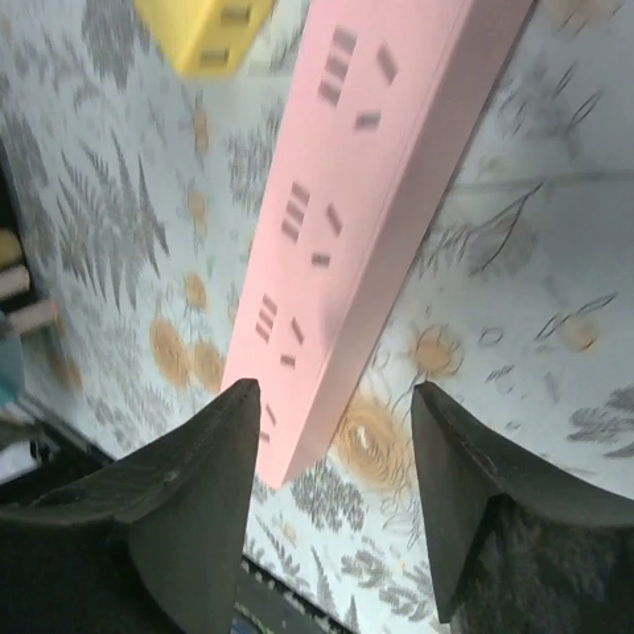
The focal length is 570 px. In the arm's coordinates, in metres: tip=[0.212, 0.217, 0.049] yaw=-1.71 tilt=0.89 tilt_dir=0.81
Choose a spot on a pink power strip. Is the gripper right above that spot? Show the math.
Pink power strip: at (400, 58)
Where the gripper would land: (439, 341)
Offset right in the picture: about 0.004 m
Offset up in the picture: about 0.080 m
Picture right, in the arm's axes = (cos(yaw), sin(yaw)) = (cos(-1.71), sin(-1.71)) = (-0.139, -0.990)
Picture up, in the arm's axes = (-sin(yaw), cos(yaw)) = (0.990, -0.139)
Move = offset right * picture right + offset up * picture up = 0.004 * (-0.139, -0.990) + 0.080 * (0.990, -0.139) = (0.079, -0.015) m
Goal = tip + move = (0.212, 0.217) + (0.079, -0.015) = (0.291, 0.202) m
Length of the move = sqrt(0.079^2 + (-0.015)^2) = 0.080 m
Lined up (within 0.02 m)? 0.080 >= 0.02, so no
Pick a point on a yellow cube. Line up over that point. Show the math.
Yellow cube: at (202, 29)
Where the gripper would land: (439, 341)
Offset right in the picture: about -0.079 m
Offset up in the picture: about 0.091 m
Picture right, in the arm's axes = (cos(yaw), sin(yaw)) = (cos(-1.71), sin(-1.71)) = (-0.139, -0.990)
Picture up, in the arm's axes = (-sin(yaw), cos(yaw)) = (0.990, -0.139)
Move = offset right * picture right + offset up * picture up = -0.079 * (-0.139, -0.990) + 0.091 * (0.990, -0.139) = (0.101, 0.066) m
Goal = tip + move = (0.212, 0.217) + (0.101, 0.066) = (0.313, 0.283) m
Length of the move = sqrt(0.101^2 + 0.066^2) = 0.121 m
Lined up already (within 0.02 m)? 0.121 >= 0.02, so no
